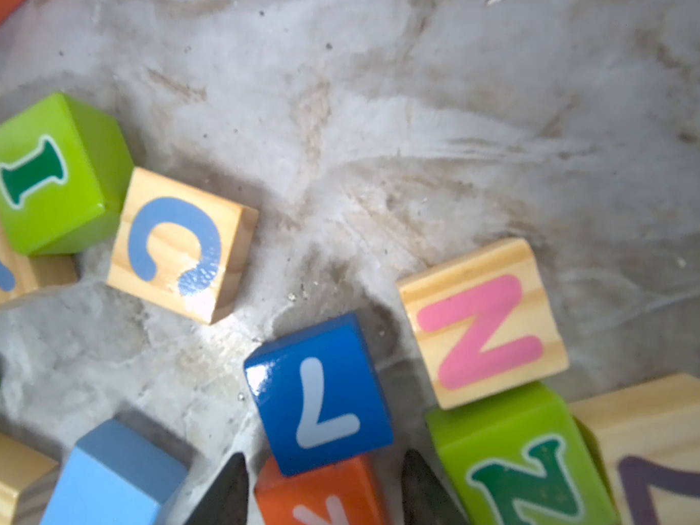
Relative to the gripper, which way, left or right in the camera view, is the green block at (x=521, y=480)'s sideways misalignment?
A: left
B: right
=> B
If the camera were rotated 180 degrees about its viewing axis, would the plain light blue block at (x=113, y=496) appear to the left of the gripper?
A: yes
B: no
=> B
Which edge of the plain light blue block at (x=113, y=496), left or right as the camera sees it, should a person grab to hold it at the end nearest the gripper?
A: left
B: right
=> B
To hold on to the green block at (x=521, y=480) for as long as possible while panning, which way should the camera go, right or left?
A: left
B: right
=> B
